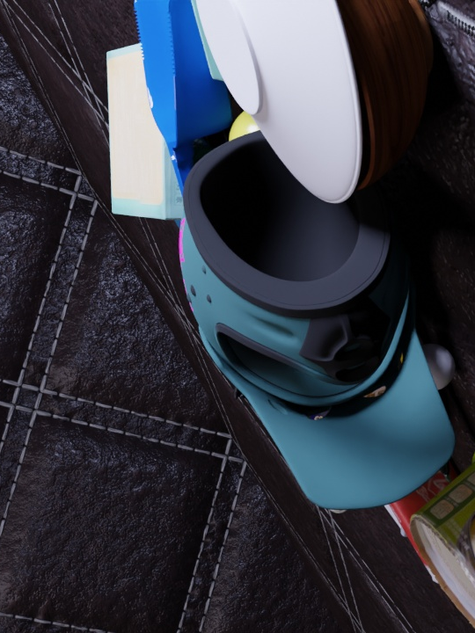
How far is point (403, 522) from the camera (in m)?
0.81
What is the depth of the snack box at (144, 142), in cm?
93.0
